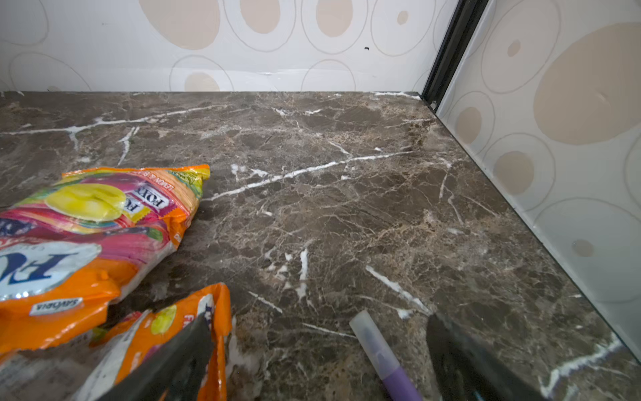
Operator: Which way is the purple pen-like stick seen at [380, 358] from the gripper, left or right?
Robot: right
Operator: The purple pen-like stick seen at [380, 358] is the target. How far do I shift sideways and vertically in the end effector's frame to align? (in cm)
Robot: 3.8 right and 6.0 down
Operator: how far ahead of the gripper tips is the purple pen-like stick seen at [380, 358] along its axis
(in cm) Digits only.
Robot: 2.3
